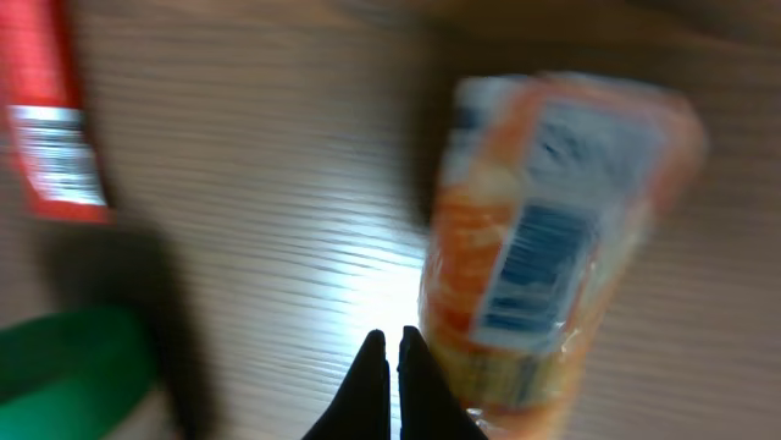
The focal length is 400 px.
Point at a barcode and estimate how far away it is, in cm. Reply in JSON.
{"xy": [57, 157], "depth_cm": 12.8}
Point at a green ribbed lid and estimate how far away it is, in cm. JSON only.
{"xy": [77, 361], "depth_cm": 11.8}
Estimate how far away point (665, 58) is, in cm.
10.1
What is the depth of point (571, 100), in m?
0.089
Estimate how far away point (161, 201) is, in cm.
13.9
